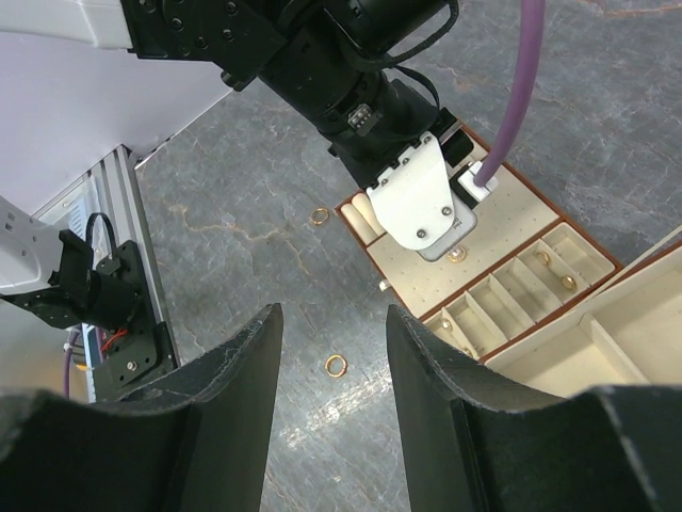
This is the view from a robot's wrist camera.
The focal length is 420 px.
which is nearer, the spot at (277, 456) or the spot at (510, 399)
The spot at (510, 399) sits closer.
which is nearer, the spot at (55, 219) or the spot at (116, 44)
The spot at (116, 44) sits closer.
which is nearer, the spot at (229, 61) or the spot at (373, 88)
The spot at (229, 61) sits closer.
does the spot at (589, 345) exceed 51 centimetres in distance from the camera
No.
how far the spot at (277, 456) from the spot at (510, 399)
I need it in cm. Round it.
Best guess: 37 centimetres.
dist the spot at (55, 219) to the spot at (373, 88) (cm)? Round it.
I'd say 66 centimetres.
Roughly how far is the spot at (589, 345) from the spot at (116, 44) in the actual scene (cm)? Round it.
Just about 37 centimetres.
